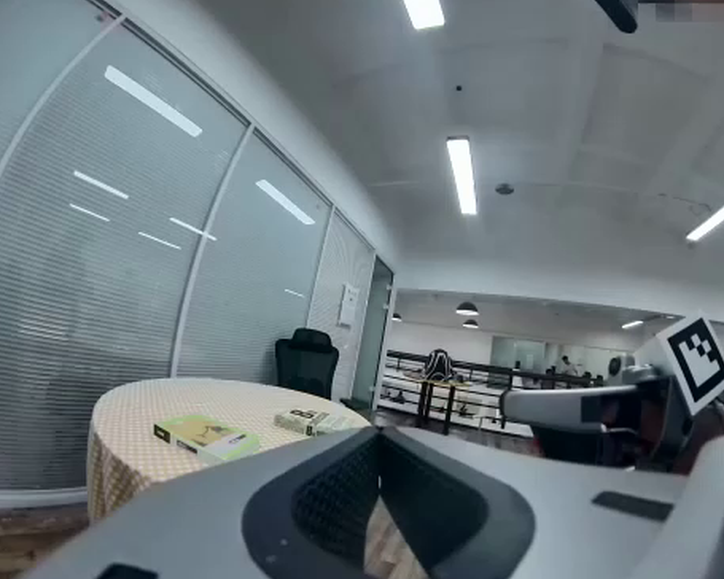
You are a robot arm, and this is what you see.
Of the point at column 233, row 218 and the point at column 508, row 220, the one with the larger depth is the point at column 508, row 220.
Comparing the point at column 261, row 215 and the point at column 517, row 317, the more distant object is the point at column 517, row 317.
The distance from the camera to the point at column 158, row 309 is 3.4 ft.
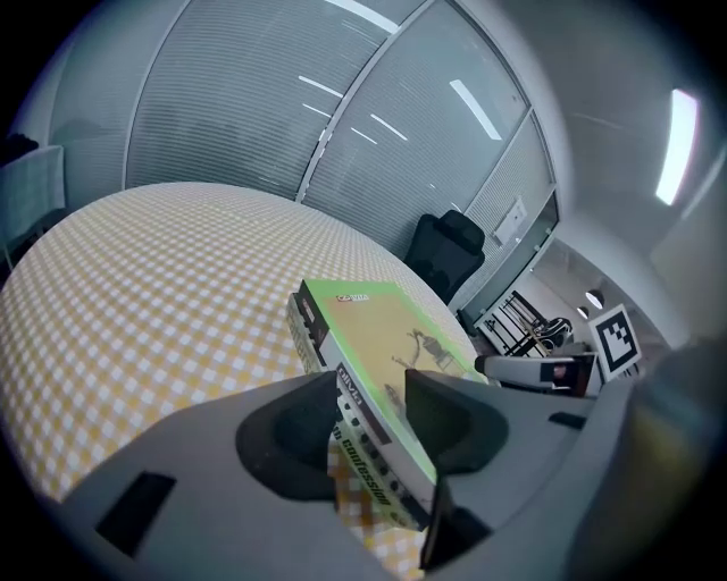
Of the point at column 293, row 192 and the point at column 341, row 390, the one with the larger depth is the point at column 293, row 192.
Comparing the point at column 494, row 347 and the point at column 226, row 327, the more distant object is the point at column 494, row 347.
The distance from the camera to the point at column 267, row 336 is 0.6 ft.
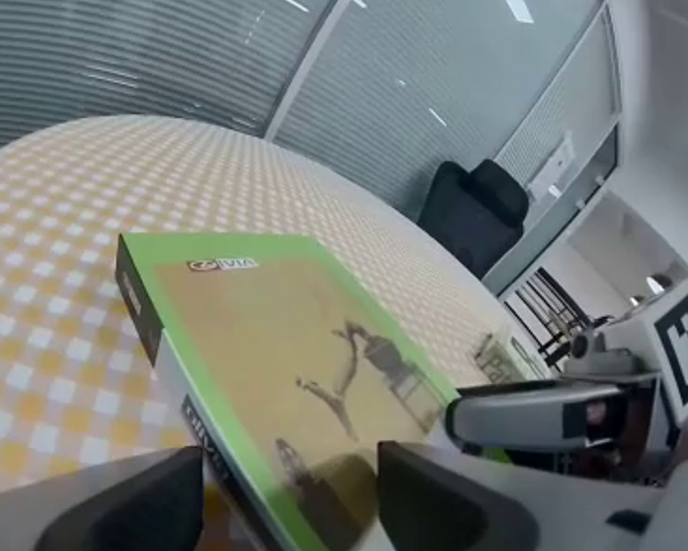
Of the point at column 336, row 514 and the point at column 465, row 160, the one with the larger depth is the point at column 465, row 160.
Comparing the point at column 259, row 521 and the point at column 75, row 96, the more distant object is the point at column 75, row 96.
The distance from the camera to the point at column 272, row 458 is 0.3 ft.
